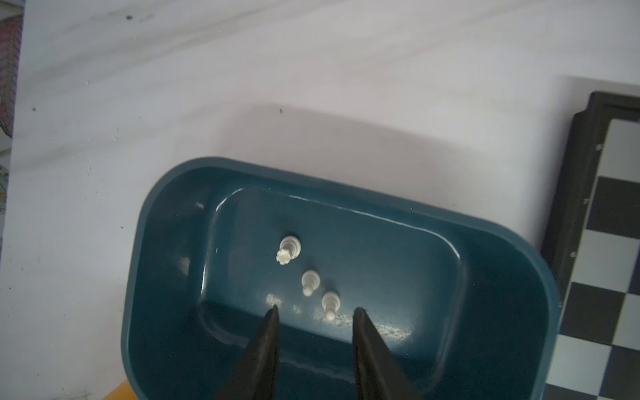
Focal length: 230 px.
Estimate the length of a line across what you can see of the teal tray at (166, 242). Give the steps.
True span ≈ 24.2 cm
Opposite edges: (128, 279), (551, 279)
Apparent span = 551 - 128 = 423 px
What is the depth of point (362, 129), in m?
0.185
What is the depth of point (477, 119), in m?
0.175
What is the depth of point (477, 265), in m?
0.170
